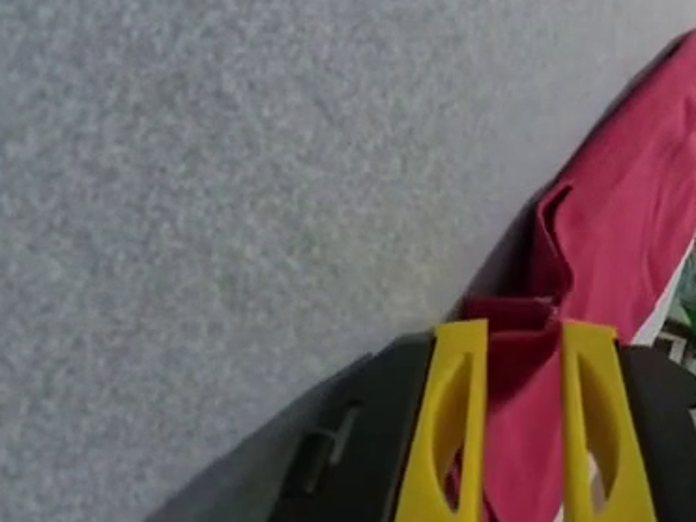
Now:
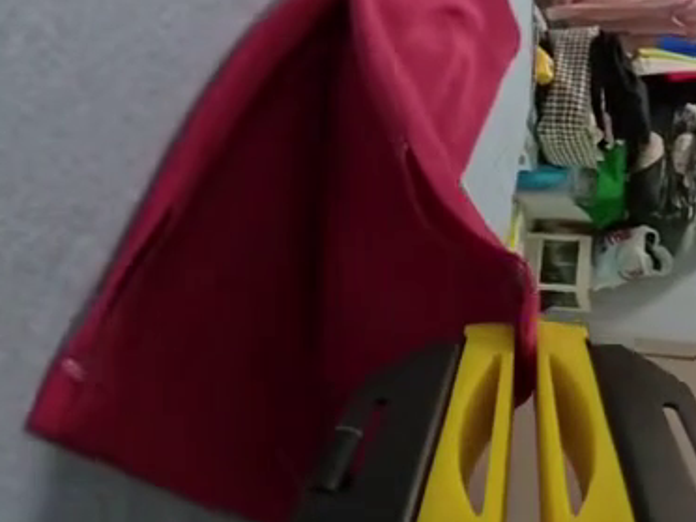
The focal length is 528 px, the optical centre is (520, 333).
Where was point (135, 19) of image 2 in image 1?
[584, 52]
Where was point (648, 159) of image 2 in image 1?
out of view
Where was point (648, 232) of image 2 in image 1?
out of view
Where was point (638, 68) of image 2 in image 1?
out of view
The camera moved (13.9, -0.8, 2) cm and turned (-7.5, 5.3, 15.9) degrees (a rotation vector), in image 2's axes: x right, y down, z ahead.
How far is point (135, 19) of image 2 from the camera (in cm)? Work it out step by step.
Match in image 1: (584, 52)
Lens distortion: too large to triangulate
Depth by eye ≈ 16.8 cm
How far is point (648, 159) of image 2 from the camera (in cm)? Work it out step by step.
Match in image 1: out of view, so can't triangulate
Depth by eye ≈ 186.0 cm
